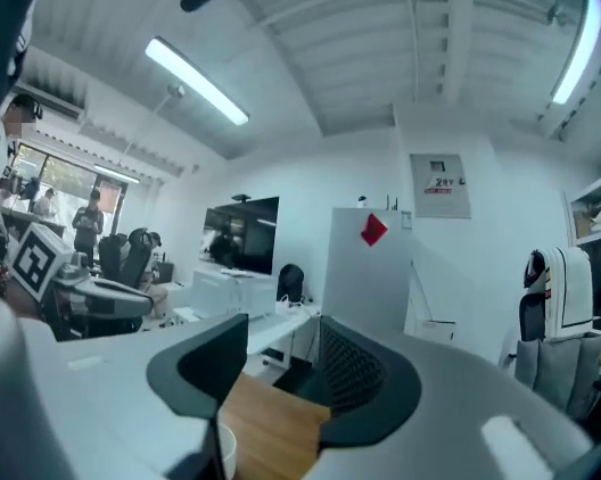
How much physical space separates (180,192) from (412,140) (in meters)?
4.071

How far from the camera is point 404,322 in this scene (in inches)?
35.04

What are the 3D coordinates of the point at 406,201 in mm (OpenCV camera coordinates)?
(868, -300, 1271)

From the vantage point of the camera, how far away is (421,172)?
1.223 metres

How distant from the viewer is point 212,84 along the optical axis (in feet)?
3.332

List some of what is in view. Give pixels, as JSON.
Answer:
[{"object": "mug", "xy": [223, 456]}]

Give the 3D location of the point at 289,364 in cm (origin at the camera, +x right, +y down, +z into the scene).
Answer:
(-8.5, 123.9, 149.5)

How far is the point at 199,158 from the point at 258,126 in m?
1.631

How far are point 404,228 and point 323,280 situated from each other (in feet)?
3.011

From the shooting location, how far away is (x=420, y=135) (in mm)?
1244

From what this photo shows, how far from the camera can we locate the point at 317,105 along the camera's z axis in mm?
1612

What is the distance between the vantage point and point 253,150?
92.12 inches

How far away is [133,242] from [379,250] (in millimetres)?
1749

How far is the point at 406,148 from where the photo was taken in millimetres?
1298

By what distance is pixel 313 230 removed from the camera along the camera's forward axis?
5.783 ft

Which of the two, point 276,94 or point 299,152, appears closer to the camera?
point 276,94

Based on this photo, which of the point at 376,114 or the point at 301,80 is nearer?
the point at 301,80

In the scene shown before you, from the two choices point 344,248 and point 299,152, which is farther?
point 299,152
